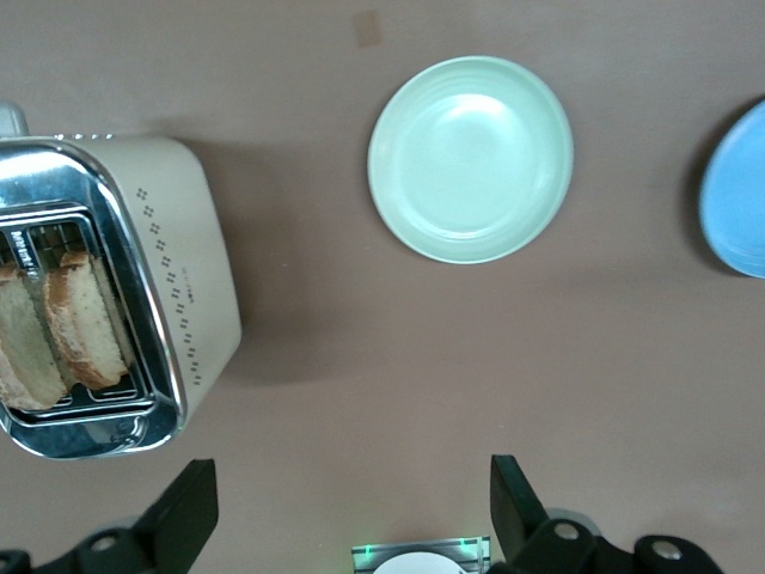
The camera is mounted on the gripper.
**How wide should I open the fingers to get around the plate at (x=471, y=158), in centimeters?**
Something like 20.3 cm.

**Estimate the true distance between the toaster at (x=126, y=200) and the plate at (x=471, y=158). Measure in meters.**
Looks like 0.315 m.

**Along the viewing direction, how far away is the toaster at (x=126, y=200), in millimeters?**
I'd estimate 320 mm.

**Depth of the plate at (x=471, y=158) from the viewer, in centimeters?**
About 47.0 cm from the camera.

